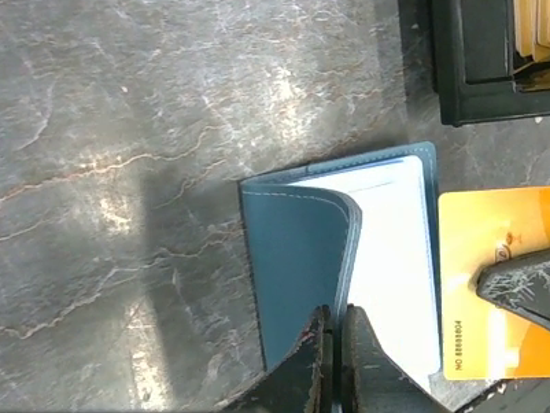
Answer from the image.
Which of these two is further from the camera: the point at (524, 32), the point at (176, 303)?

The point at (524, 32)

I want to know how far the point at (17, 227) is from the camera.

Roughly 0.152 m

Has the point at (125, 93) got more than 0.3 m of space between it and the camera? True or false?

False

How far into the scene is the point at (491, 232), counting from the camera?

Roughly 0.202 m

Check whether the distance from the camera to the point at (78, 401) exceeds 0.08 m. True or false?

True

Looking at this photo, what's the depth of the point at (78, 43)?

Roughly 0.157 m

Taking depth into account, what's the distance between the point at (491, 232) and the point at (17, 227)?

Roughly 0.160 m

